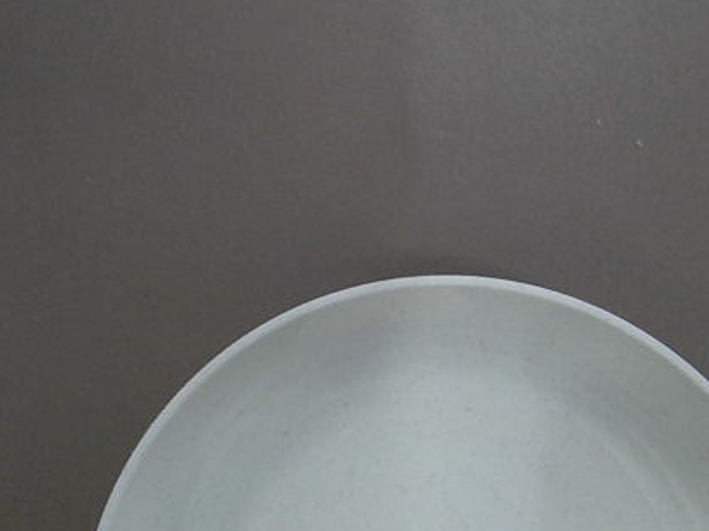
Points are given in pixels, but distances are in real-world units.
direct distance pixel (649, 143)–pixel (69, 230): 19.0 cm.
estimated depth of pixel (680, 261): 25.8 cm.
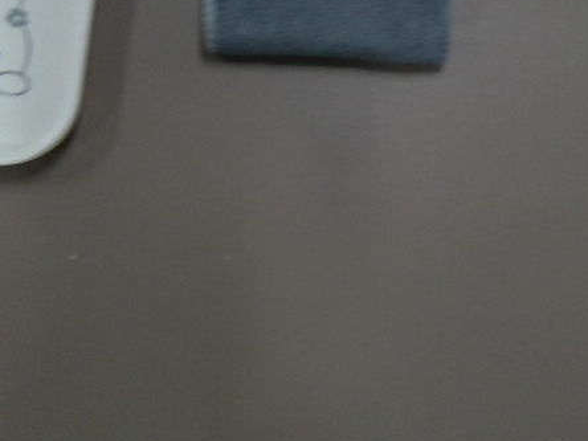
direct distance pixel (488, 334)–pixel (9, 24): 28.4 cm.
estimated depth of pixel (154, 211): 30.4 cm.
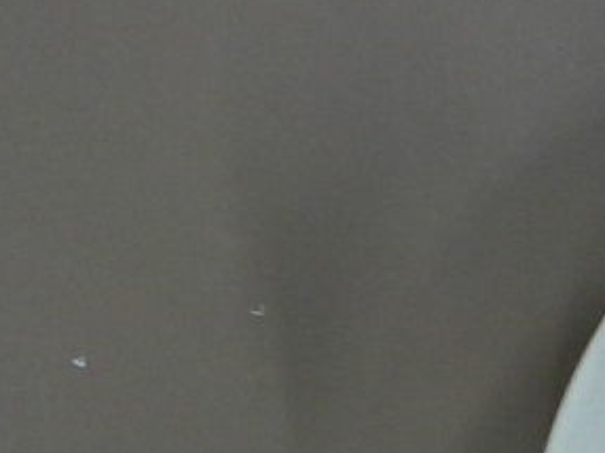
direct distance pixel (151, 356)–pixel (356, 346): 4.1 cm.
estimated depth of pixel (589, 87): 21.3 cm.
